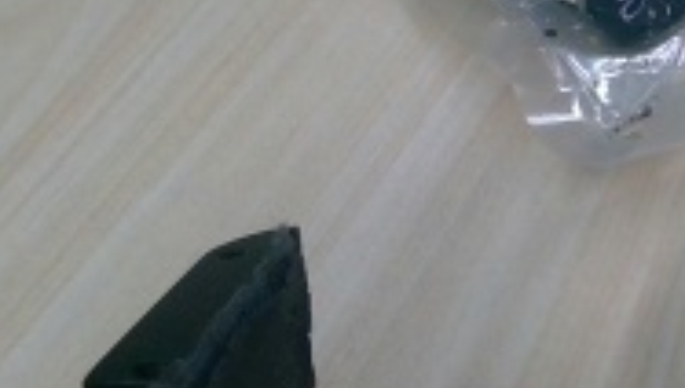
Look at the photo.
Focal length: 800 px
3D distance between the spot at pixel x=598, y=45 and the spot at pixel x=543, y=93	1.6 cm.
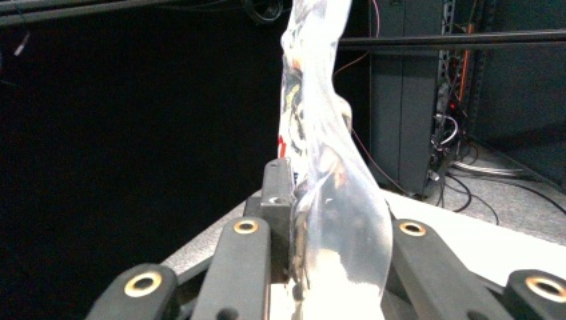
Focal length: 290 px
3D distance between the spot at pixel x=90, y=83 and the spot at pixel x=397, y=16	98.8 cm.
